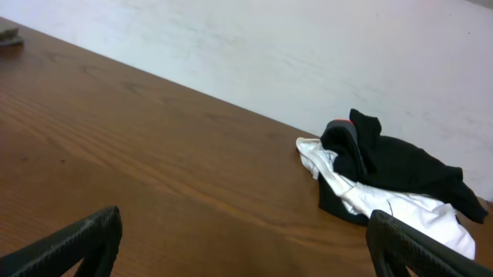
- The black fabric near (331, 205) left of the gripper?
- No
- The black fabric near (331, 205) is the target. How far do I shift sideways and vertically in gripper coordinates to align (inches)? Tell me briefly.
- Go 5.3 in right and 7.3 in down.
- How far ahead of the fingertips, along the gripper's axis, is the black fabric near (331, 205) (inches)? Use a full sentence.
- Projected onto the approach axis, the distance from the fingertips to the black fabric near (331, 205) comes to 9.4 in.
